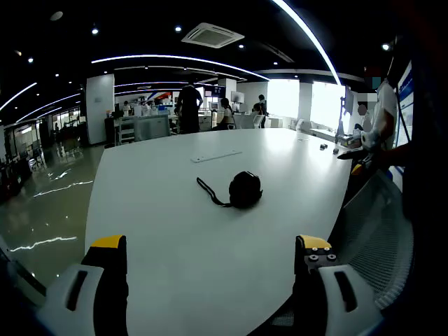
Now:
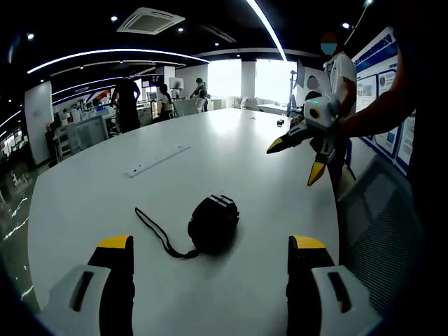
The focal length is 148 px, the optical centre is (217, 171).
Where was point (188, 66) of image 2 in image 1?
[249, 82]
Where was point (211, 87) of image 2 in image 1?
[269, 106]
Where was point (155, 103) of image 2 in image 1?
[216, 113]
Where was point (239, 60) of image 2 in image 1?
[297, 81]
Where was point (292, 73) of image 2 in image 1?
[342, 99]
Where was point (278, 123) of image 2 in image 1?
[321, 147]
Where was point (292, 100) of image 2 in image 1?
[341, 127]
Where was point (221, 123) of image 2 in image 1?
[272, 139]
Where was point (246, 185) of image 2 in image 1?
[274, 181]
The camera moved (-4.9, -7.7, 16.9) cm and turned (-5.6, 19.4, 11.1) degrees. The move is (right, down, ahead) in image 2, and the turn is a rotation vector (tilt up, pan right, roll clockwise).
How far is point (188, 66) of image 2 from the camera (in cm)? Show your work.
Same point in image 1: (249, 82)
Lens distortion: too large to triangulate
Depth by eye ≈ 592.0 cm
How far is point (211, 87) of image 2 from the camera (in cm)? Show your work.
Same point in image 1: (269, 106)
Lens distortion: too large to triangulate
Depth by eye ≈ 589.5 cm
